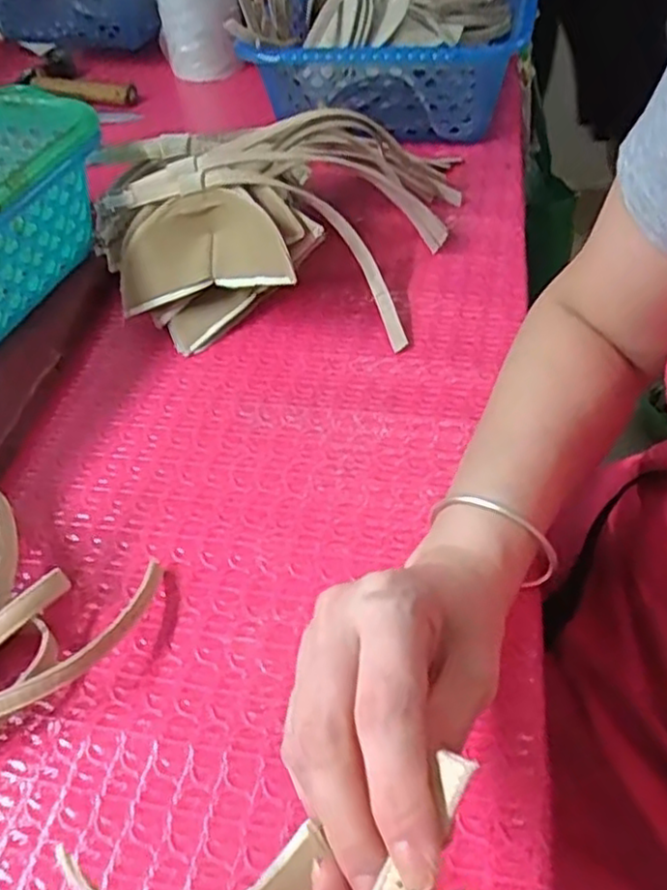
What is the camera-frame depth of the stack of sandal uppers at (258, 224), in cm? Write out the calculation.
Edge pixels: (94, 206), (461, 203)
Actual size across the line of sight ~ 28.0 cm
Size in the image = sqrt((461 - 94)**2 + (206 - 203)**2) = 367 px
Focal length ~ 710 px
Depth = focal length * actual size / size in the image = 710 * 28.0 / 367 = 54.2 cm
